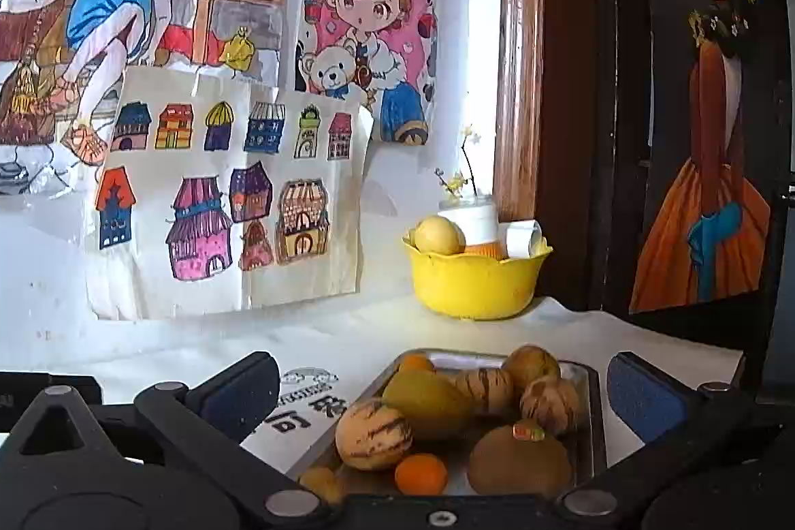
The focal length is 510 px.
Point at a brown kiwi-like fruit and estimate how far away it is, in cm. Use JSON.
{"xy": [519, 458], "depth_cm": 27.7}
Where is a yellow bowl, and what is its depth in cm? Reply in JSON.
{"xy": [472, 285], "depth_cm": 64.9}
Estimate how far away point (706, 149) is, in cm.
116.0
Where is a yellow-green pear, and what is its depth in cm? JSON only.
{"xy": [427, 401], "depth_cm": 35.6}
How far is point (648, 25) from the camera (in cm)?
102.8
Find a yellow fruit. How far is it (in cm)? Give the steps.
Pixel: (437, 234)
Edge pixels: (413, 235), (461, 235)
Size in pixels = 461 − 413 = 48 px
Physical size ≈ 6.1 cm
Depth = focal length × physical size ÷ size in pixels = 510 × 6.1 ÷ 48 = 64.8 cm
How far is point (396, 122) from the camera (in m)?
0.739
